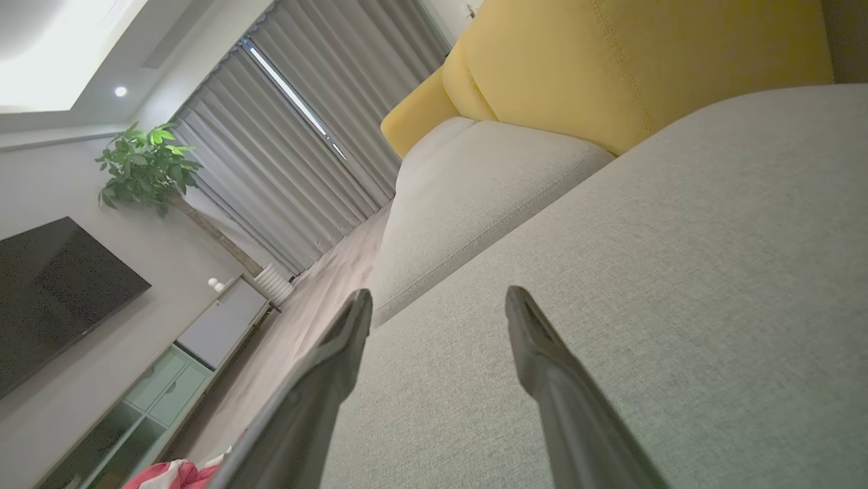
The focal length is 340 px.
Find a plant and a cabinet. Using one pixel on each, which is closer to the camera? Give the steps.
Plant: pixel (146, 164), depth ≈ 265.8 cm
Cabinet: pixel (135, 415), depth ≈ 173.8 cm
Comparison: 173.8 < 265.8
Answer: cabinet
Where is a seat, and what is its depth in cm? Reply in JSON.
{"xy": [677, 284], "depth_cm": 22.2}
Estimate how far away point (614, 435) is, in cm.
6.4
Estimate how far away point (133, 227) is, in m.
2.668
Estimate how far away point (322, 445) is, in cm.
7.3
